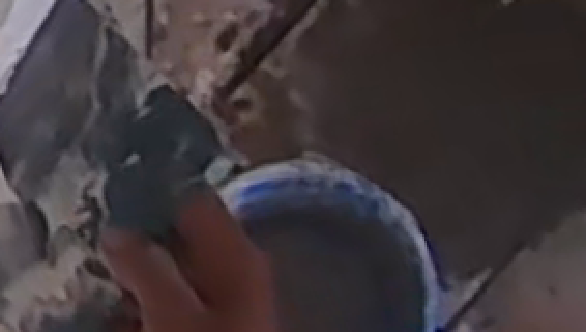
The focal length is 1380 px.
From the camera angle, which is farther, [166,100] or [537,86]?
[537,86]

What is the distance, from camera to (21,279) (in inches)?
23.87

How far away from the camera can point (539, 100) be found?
169.7 cm

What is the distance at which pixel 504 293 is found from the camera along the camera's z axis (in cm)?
161.0

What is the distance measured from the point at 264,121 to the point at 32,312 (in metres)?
0.998

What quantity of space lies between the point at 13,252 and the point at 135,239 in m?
0.061

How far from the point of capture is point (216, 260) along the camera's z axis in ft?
1.898

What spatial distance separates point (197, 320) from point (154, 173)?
0.238ft

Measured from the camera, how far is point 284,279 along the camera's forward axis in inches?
59.58

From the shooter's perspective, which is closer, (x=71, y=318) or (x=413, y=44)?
(x=71, y=318)

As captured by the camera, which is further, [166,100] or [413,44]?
[413,44]

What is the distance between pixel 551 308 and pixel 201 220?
109.6 centimetres

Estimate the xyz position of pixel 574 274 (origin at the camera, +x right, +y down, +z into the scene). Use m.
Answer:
(0.332, 0.128, 1.630)

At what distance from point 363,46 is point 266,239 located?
329mm

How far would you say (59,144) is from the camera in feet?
1.977

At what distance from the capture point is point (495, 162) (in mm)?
1751

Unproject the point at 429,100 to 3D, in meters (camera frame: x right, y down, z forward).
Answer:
(0.175, -0.083, 1.767)

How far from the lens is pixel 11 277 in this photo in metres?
0.607

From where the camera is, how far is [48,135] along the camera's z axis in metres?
0.604

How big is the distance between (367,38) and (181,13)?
23.9 cm

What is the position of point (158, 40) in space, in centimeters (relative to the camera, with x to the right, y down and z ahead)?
(-15.5, -14.4, 158.8)
